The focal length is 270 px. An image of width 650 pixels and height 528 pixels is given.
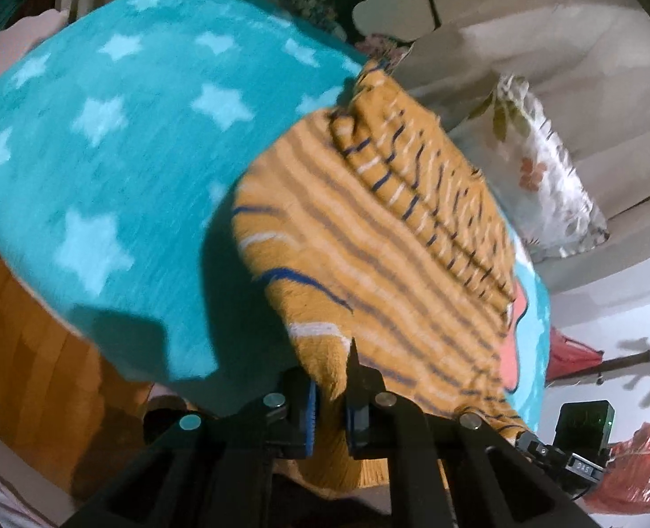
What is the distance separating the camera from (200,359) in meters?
0.148

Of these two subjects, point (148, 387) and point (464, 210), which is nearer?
point (148, 387)

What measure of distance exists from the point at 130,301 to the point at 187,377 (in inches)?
2.28

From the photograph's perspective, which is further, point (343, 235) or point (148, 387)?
point (343, 235)

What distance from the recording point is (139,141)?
0.156 m

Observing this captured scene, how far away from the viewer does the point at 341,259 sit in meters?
0.220

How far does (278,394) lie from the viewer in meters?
0.077

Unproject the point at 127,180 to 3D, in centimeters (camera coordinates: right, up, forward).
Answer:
(-13.7, 5.9, 14.7)

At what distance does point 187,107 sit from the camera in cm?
18.4

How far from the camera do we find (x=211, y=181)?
0.183m

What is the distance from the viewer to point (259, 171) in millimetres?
185

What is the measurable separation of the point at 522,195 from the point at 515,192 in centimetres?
1.8

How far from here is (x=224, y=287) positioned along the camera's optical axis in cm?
17.0

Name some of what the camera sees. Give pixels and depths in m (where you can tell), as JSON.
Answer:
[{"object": "mustard sweater", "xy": [377, 251], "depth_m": 0.246}, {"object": "turquoise star blanket", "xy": [132, 152], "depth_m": 0.152}, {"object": "red plastic bag", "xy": [635, 473]}, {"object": "floral pillow", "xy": [546, 188], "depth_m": 0.406}]

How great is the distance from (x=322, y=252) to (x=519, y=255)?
0.536 meters

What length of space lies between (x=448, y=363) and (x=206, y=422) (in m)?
0.270

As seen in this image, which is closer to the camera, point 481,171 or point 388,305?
point 388,305

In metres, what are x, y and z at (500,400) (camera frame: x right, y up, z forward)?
(0.247, -0.189, 0.291)
